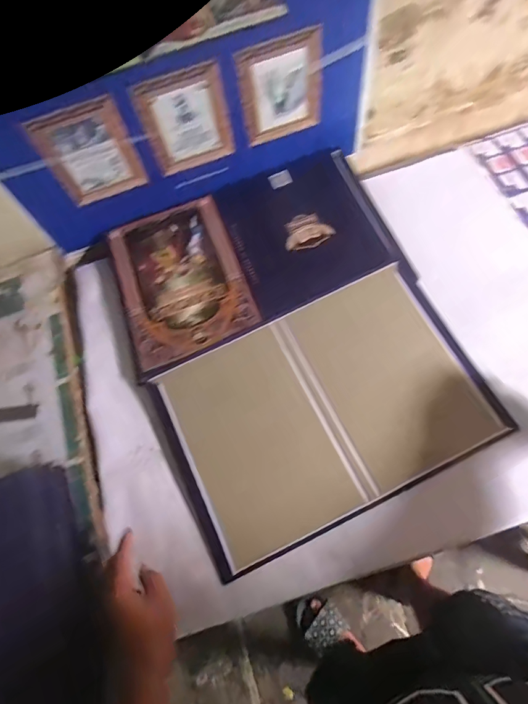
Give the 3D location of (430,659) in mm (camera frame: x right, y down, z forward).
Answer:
(238, 442, 569)

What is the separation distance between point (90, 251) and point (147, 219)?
0.117 meters

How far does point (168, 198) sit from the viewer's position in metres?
0.710

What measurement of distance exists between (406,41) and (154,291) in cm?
54.6

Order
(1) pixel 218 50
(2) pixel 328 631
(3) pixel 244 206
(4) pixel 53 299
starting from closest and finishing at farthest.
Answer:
1. (1) pixel 218 50
2. (4) pixel 53 299
3. (3) pixel 244 206
4. (2) pixel 328 631

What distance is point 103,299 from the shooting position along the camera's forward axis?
26.54 inches

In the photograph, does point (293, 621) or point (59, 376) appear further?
point (293, 621)

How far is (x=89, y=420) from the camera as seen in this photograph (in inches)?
23.00

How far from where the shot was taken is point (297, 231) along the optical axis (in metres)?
0.666

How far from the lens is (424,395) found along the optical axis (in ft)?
1.878

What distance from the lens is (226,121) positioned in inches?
24.19

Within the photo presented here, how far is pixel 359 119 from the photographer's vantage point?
0.694 meters

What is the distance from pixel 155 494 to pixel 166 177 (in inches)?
19.96

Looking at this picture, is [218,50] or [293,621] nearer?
[218,50]

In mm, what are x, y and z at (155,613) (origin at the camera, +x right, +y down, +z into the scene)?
(-111, 266, 403)

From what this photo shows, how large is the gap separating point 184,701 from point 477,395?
45.50 inches

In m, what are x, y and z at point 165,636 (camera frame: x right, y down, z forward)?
(-0.098, 0.283, 0.394)

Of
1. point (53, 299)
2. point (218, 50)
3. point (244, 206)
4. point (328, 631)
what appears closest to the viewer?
point (218, 50)

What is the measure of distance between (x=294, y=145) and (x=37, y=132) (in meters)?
0.392

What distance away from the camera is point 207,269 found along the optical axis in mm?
656

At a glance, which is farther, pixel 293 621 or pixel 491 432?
pixel 293 621

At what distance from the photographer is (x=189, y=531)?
53.4 cm

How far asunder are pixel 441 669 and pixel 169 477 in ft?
1.532
